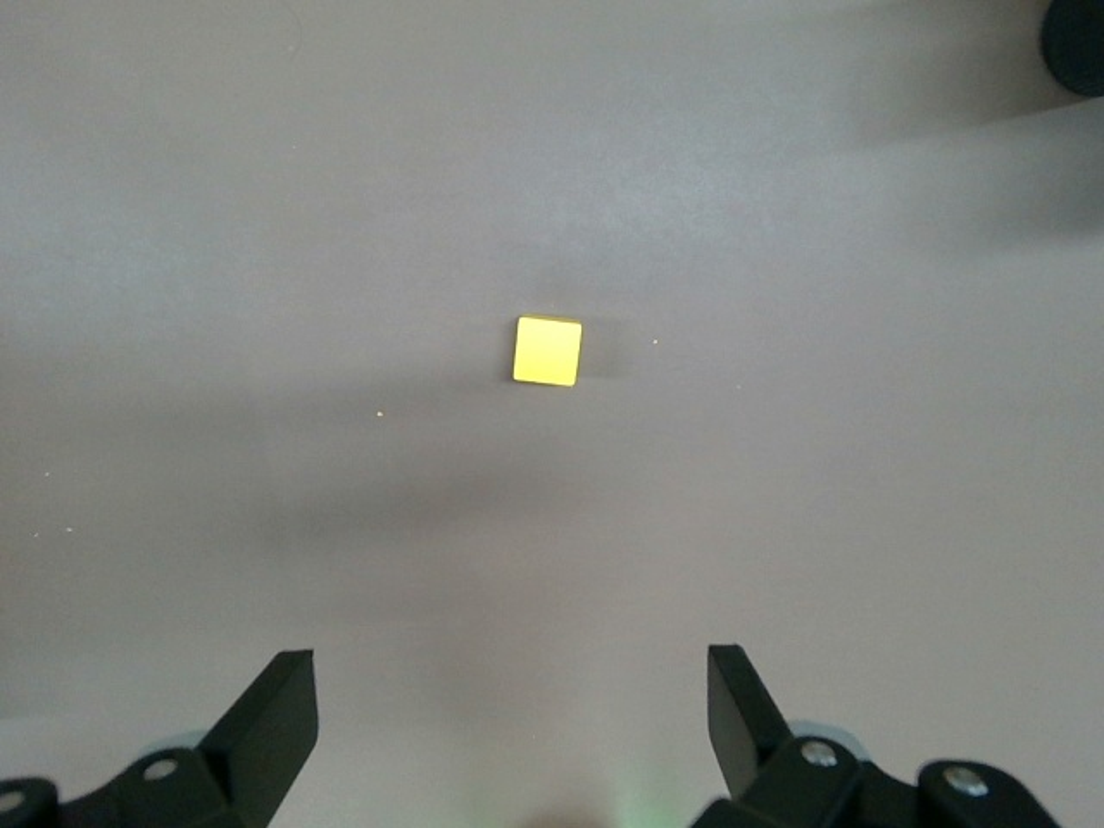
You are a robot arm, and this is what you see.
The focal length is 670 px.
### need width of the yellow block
4.9 centimeters

